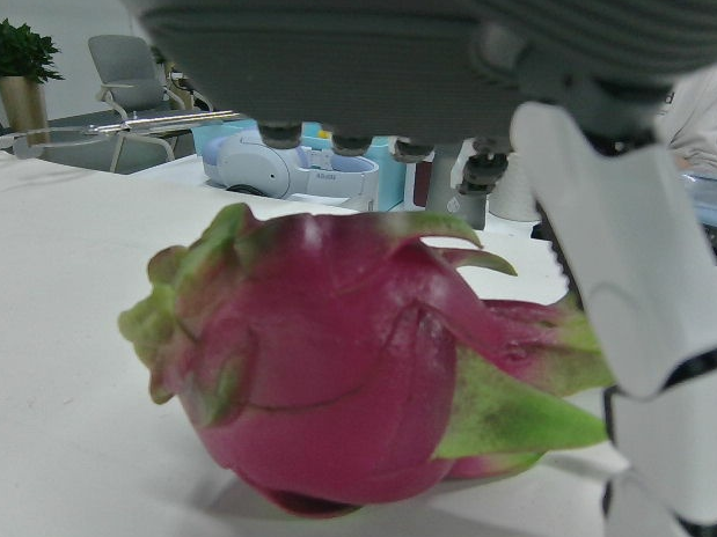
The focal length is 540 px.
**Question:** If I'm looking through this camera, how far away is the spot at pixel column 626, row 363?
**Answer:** ~0.075 meters

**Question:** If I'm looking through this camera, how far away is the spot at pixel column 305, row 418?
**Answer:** ~0.150 meters

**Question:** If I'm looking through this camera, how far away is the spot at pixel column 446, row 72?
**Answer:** ~0.081 meters

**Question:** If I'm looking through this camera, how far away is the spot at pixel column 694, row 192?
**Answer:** ~0.579 meters

